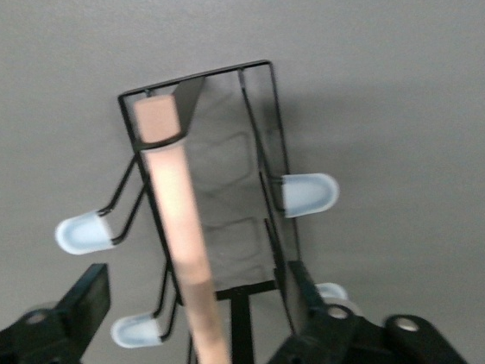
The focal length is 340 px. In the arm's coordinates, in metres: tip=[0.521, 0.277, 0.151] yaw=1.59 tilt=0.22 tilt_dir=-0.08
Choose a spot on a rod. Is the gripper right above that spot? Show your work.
Rod: pixel (175, 209)
Going straight down, the gripper lands at: (199, 287)
Gap right in the picture ≈ -0.005 m
Gap up in the picture ≈ 0.054 m
Picture right, in the arm's axes = (cos(yaw), sin(yaw)) = (cos(1.59), sin(1.59)) = (-0.019, 1.000)
Picture up, in the arm's axes = (-sin(yaw), cos(yaw)) = (-1.000, -0.019)
Move = gap right · picture right + gap up · picture up = -0.005 · (-0.019, 1.000) + 0.054 · (-1.000, -0.019) = (-0.054, -0.006) m
Goal = tip + move = (0.521, 0.277) + (-0.054, -0.006) = (0.467, 0.271) m
Distance to move = √((-0.054)² + (-0.006)²) = 0.054 m
Lined up (within 0.02 m)? 0.054 ≥ 0.02, so no
